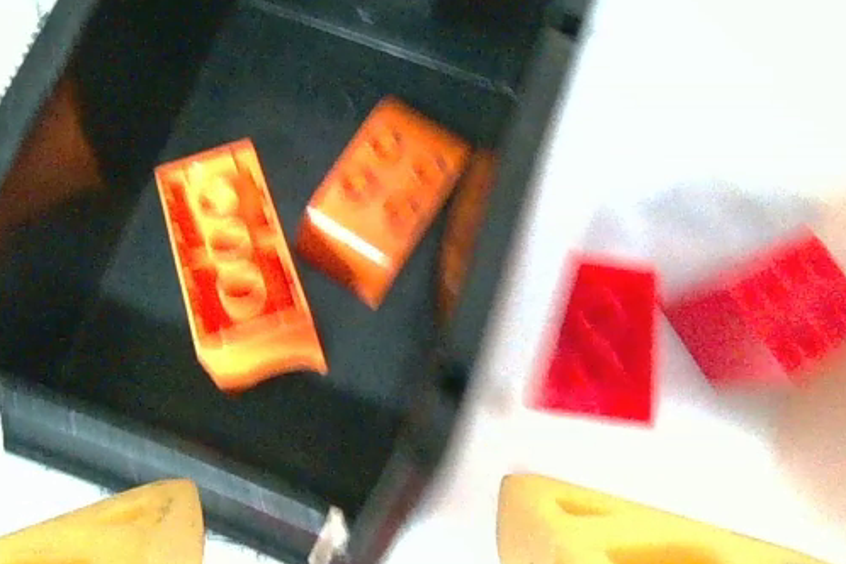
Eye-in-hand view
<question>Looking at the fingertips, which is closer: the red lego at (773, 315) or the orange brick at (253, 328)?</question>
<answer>It's the orange brick.</answer>
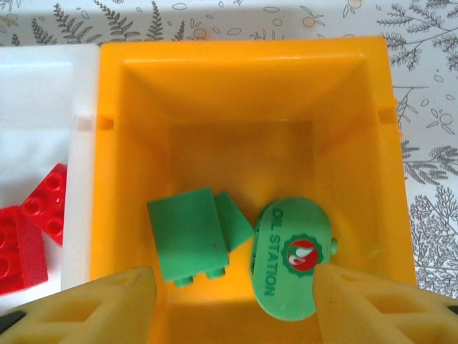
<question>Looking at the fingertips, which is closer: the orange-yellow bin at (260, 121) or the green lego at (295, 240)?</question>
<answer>It's the green lego.</answer>
